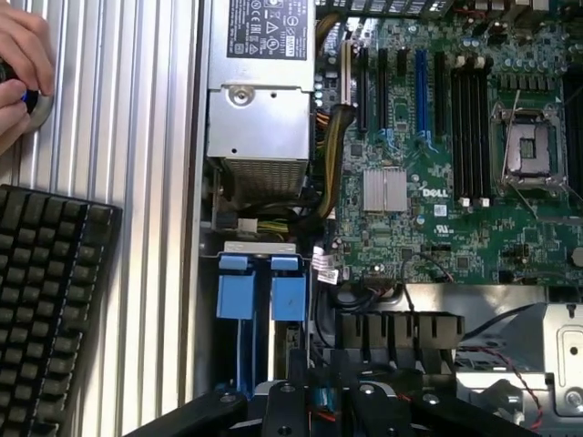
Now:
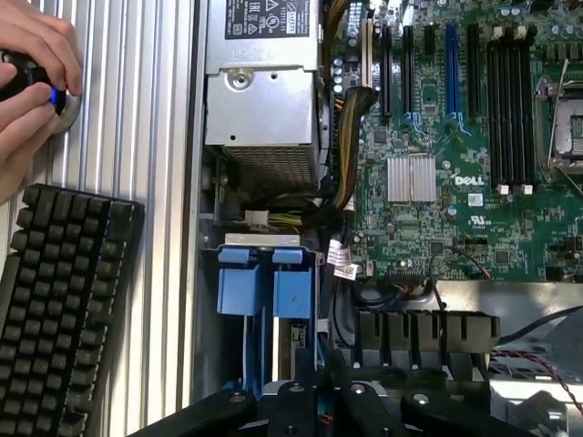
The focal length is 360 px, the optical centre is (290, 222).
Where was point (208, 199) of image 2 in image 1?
[205, 208]
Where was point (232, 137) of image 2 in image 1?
[234, 151]
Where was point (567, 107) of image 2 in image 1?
[518, 131]
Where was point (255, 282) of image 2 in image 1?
[253, 288]
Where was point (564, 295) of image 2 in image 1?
[513, 296]
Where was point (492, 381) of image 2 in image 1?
[458, 374]
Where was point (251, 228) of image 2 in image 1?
[239, 235]
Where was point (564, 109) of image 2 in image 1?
[515, 132]
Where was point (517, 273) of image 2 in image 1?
[475, 277]
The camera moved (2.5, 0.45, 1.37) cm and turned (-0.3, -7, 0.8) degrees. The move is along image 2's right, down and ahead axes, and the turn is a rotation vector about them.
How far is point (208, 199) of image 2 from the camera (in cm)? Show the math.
Same point in image 1: (205, 208)
Lens distortion: small
With the camera's turn undone = (205, 208) rotated by (0.3, 7, -0.8) degrees = (250, 207)
Shift in x = 250 - 208 = 42 px
Pixels from centre = 250 - 290 = -40 px
Depth = (focal length * move right - pixels from centre * move ahead) / shift = (360 * 2.5 - (-40) * 1.37) / 42 = (900 - (-54.8)) / 42 = 954.8 / 42 = 22.7 cm
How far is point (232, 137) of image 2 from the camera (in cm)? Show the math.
Same point in image 1: (234, 151)
Lens distortion: small
With the camera's turn undone = (234, 151) rotated by (0.3, 7, -0.8) degrees = (277, 150)
Shift in x = 277 - 232 = 45 px
Pixels from centre = 277 - 290 = -13 px
Depth = (focal length * move right - pixels from centre * move ahead) / shift = (360 * 2.5 - (-13) * 1.37) / 45 = (900 - (-17.81)) / 45 = 917.81 / 45 = 20.4 cm
